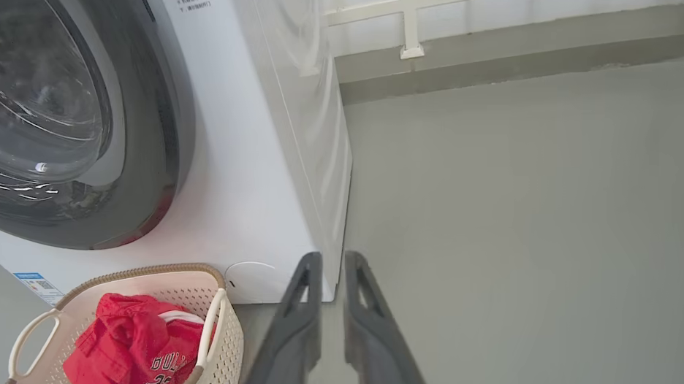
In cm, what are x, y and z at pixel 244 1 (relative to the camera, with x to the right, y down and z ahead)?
(-8.1, -15.7, 29.6)

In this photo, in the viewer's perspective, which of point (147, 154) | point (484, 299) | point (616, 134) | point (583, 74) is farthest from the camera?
point (583, 74)

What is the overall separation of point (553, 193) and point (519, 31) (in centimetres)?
60.1

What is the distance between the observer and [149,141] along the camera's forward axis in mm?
322

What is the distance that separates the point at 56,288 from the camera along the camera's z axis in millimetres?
570

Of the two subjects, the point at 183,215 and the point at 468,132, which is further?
the point at 468,132

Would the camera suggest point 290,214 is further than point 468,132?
No

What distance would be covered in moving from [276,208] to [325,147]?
0.548ft

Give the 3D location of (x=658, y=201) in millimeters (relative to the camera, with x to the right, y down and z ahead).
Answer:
(486, 15, 566)

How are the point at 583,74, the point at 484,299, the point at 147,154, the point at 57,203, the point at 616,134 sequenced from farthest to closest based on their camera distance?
the point at 583,74 → the point at 616,134 → the point at 484,299 → the point at 57,203 → the point at 147,154

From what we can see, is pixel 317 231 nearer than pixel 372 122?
Yes

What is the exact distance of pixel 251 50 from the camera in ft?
0.99

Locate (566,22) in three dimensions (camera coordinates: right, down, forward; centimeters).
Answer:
(60.7, -45.8, 100.7)

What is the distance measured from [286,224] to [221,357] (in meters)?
0.17

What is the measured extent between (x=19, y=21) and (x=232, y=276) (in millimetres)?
365

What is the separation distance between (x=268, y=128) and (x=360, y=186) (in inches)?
16.30

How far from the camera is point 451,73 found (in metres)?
0.94

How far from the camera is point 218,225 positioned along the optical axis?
1.414 ft

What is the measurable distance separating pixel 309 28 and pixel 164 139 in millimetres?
283

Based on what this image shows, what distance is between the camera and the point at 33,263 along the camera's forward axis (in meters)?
0.53

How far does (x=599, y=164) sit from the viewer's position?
660 mm

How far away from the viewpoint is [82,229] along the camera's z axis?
40.8 centimetres

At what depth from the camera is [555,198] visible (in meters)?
0.61
